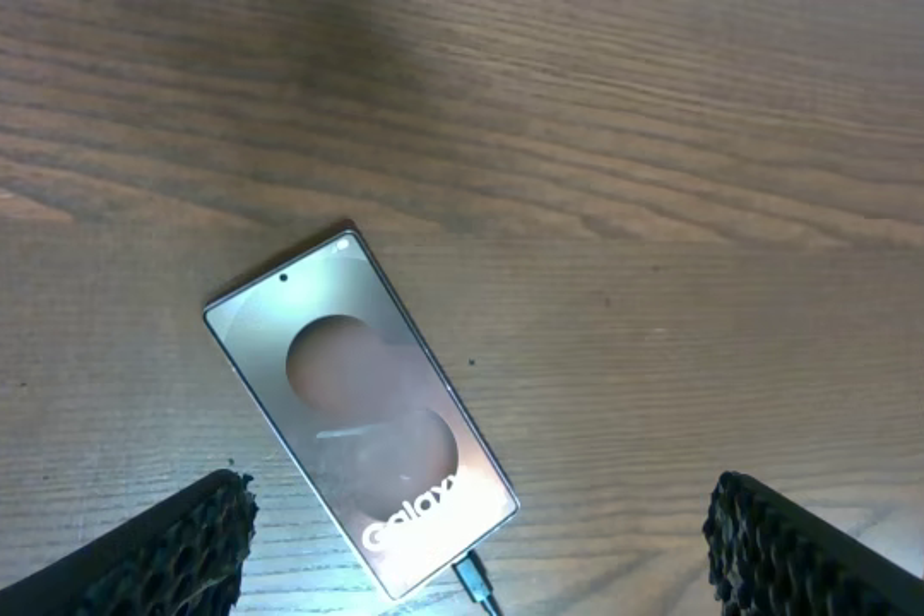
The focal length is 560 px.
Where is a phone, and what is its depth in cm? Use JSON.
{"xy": [315, 332], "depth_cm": 25.7}
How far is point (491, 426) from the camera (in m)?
0.291
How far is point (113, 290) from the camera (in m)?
0.239
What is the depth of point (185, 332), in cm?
24.7
